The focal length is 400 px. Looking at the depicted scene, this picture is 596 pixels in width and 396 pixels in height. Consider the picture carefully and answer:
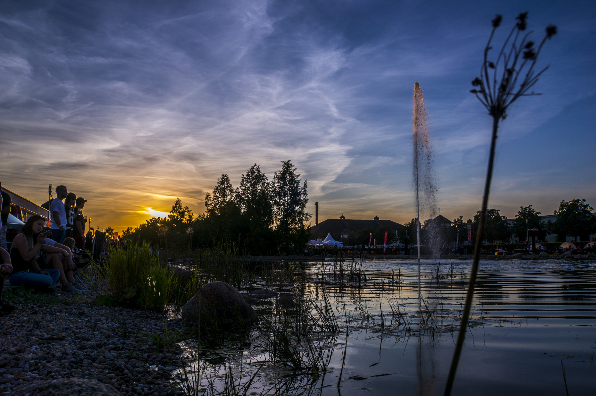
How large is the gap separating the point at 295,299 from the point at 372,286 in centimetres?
502

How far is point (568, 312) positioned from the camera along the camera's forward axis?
7.28 metres

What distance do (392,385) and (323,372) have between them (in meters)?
0.73

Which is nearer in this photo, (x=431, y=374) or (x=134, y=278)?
(x=431, y=374)

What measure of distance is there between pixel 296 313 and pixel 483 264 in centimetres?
2116

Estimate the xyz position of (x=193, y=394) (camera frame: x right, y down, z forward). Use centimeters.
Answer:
(-86, 162, 332)

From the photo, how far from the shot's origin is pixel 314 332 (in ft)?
19.7

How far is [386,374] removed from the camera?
4207 mm

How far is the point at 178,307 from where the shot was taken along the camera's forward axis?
7586 mm

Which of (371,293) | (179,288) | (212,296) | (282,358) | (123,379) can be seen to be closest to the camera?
(123,379)

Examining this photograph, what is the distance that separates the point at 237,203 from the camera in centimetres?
5569

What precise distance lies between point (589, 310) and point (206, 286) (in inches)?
275

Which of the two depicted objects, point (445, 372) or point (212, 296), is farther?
point (212, 296)

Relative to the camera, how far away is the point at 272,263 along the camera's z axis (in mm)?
10609

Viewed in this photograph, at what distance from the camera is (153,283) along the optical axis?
23.2 ft

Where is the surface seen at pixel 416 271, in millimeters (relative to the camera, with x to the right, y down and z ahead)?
(5443, 3389, 18547)

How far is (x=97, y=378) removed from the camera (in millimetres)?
3604

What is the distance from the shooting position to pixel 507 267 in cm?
2055

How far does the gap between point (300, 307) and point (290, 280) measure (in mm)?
4042

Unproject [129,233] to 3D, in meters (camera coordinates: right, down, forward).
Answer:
(-3.68, 0.78, 8.80)

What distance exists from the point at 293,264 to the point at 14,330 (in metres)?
19.0

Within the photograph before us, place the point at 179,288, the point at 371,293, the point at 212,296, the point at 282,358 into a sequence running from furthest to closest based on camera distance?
the point at 371,293, the point at 179,288, the point at 212,296, the point at 282,358

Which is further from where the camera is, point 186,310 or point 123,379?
point 186,310
